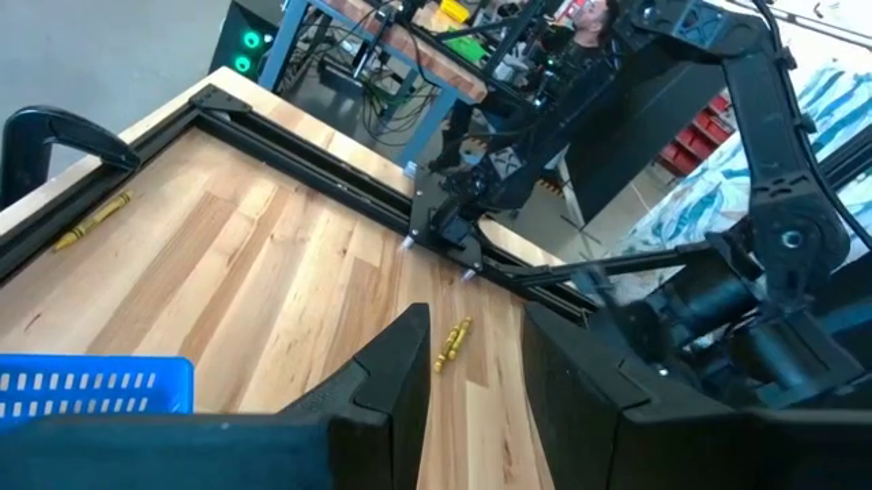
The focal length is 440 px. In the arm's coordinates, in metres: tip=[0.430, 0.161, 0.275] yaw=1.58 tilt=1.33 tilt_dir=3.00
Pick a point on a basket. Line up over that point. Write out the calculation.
Basket: at (52, 385)
Spot straight below the gripper: below the image
Gap right in the image: about -0.136 m
Gap up in the image: about 0.086 m
Image right, in the arm's axes = (cos(yaw), sin(yaw)) = (cos(1.58), sin(1.58)) = (-0.009, 1.000)
Image up, in the arm's axes = (-sin(yaw), cos(yaw)) = (-1.000, -0.009)
Move = gap right * image right + gap up * image up = -0.136 * (-0.009, 1.000) + 0.086 * (-1.000, -0.009) = (-0.085, -0.137) m
New position = tip + move = (0.430, 0.161) + (-0.085, -0.137) = (0.345, 0.024) m
Length of the move = sqrt((-0.085)^2 + (-0.137)^2) = 0.161 m
Lined up before the move (within 0.02 m)? 0.161 >= 0.02, so no
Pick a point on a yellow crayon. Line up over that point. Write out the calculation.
Yellow crayon: at (74, 236)
Spot straight below the gripper: below the image
Gap right in the image: about -0.205 m
Gap up in the image: about 0.222 m
Image right, in the arm's axes = (cos(yaw), sin(yaw)) = (cos(1.58), sin(1.58)) = (-0.009, 1.000)
Image up, in the arm's axes = (-sin(yaw), cos(yaw)) = (-1.000, -0.009)
Move = gap right * image right + gap up * image up = -0.205 * (-0.009, 1.000) + 0.222 * (-1.000, -0.009) = (-0.220, -0.207) m
New position = tip + move = (0.430, 0.161) + (-0.220, -0.207) = (0.210, -0.046) m
Length of the move = sqrt((-0.220)^2 + (-0.207)^2) = 0.302 m
Lined up before the move (within 0.02 m)? 0.302 >= 0.02, so no
